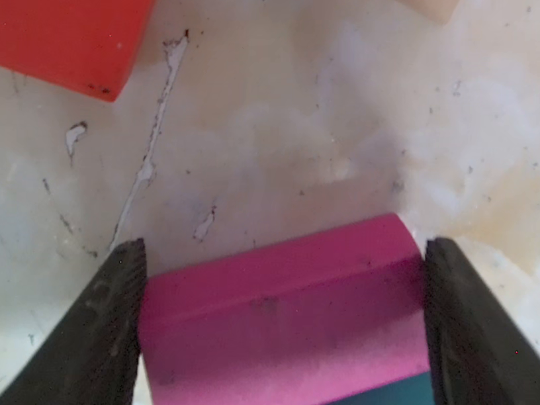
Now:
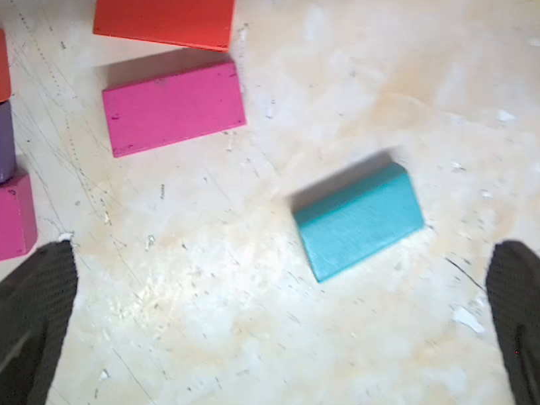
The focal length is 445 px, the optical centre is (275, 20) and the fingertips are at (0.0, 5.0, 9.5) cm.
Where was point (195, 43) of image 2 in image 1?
[40, 63]
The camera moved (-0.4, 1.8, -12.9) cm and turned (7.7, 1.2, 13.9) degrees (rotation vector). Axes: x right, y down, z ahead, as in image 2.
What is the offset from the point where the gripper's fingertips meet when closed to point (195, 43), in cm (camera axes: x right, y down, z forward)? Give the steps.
In image 1: (40, 63)
Lens distortion: small
Without the rotation = (40, 63) rotated by (-7.7, -1.2, -13.9) degrees = (46, 184)
Disparity in x = 46 - 195 = -149 px
Pixels from centre = 46 - 275 = -229 px
Depth = (focal length * move right - pixels from centre * move ahead) / disparity = (445 * (-0.4) - (-229) * (-12.9)) / (-149) = (-178 - 2954.1) / (-149) = -3132.1 / (-149) = 21.0 cm
Right of the camera = (x - centre x) * depth / focal length = (195 - 275) * 21.0 / 445 = -3.8 cm
Down from the camera = (y - centre y) * depth / focal length = (43 - 20) * 21.0 / 445 = 1.1 cm
From the fingertips = (right, down, depth) - fingertips = (-3.8, 1.1, 21.0) - (0.0, 5.0, 9.5) = (-3.8, -3.9, 11.5) cm
Would the fingertips close on that exact spot? no
